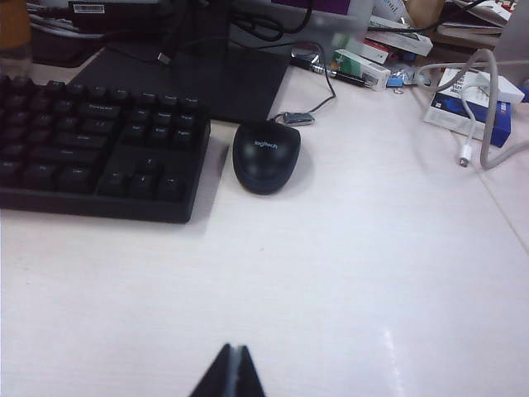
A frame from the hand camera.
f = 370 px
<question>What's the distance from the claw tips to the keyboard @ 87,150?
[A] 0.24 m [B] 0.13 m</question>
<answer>A</answer>
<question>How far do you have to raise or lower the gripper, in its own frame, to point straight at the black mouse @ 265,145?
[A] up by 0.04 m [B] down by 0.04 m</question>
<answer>B</answer>
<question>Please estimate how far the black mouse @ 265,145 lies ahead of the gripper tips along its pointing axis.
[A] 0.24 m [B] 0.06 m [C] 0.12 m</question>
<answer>A</answer>
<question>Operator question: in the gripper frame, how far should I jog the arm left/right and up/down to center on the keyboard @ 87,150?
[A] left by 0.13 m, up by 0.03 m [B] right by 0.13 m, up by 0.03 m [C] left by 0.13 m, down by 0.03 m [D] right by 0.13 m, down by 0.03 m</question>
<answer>C</answer>
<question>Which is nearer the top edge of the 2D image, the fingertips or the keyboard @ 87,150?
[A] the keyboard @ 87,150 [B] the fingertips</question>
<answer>A</answer>
